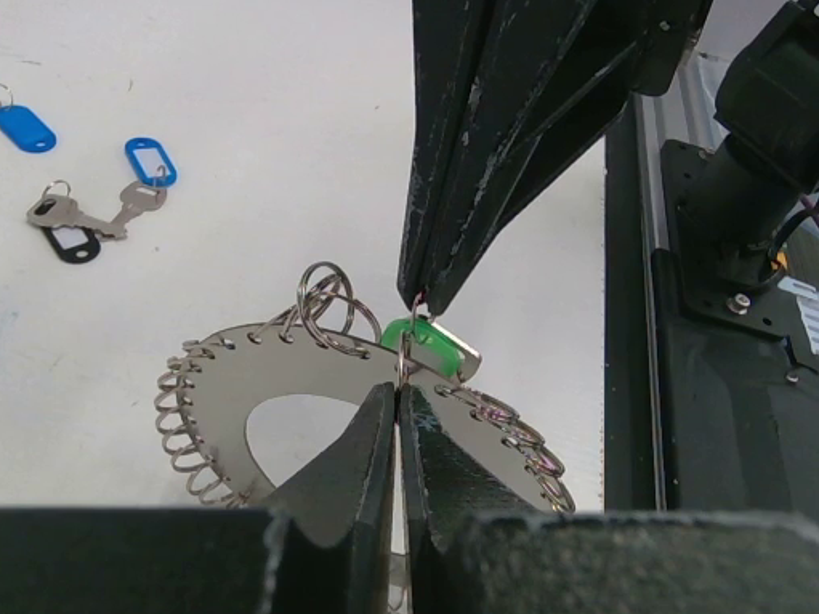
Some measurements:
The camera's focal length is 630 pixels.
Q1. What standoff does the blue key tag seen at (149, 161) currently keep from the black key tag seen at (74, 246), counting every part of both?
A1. About 1.9in.

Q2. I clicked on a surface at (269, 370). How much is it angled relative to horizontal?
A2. About 86 degrees.

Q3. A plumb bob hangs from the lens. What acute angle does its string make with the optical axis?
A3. About 42 degrees.

